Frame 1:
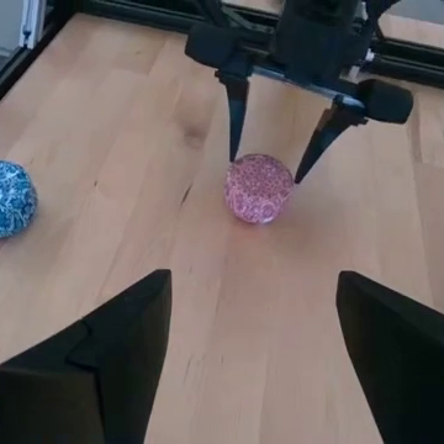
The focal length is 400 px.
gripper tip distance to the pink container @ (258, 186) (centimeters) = 25.6
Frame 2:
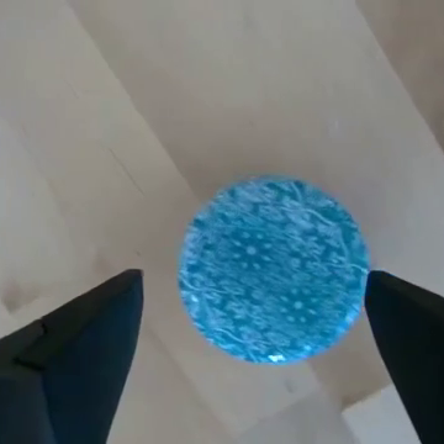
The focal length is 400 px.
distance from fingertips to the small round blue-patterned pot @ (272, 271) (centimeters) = 1.6
